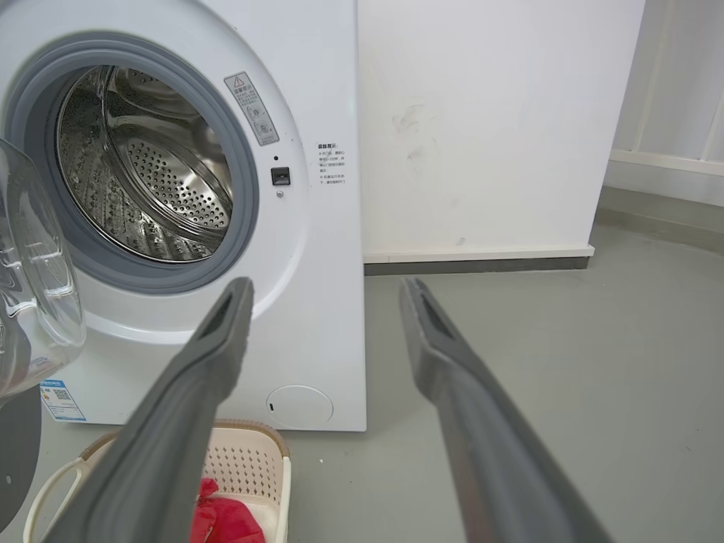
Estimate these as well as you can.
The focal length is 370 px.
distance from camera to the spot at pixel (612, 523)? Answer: It's 0.551 meters away.
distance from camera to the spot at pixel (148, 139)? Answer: It's 0.765 meters away.
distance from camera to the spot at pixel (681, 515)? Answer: It's 0.569 meters away.
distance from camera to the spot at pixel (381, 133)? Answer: It's 0.970 meters away.
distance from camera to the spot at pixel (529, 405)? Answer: It's 0.742 meters away.
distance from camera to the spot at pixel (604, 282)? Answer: It's 1.121 meters away.
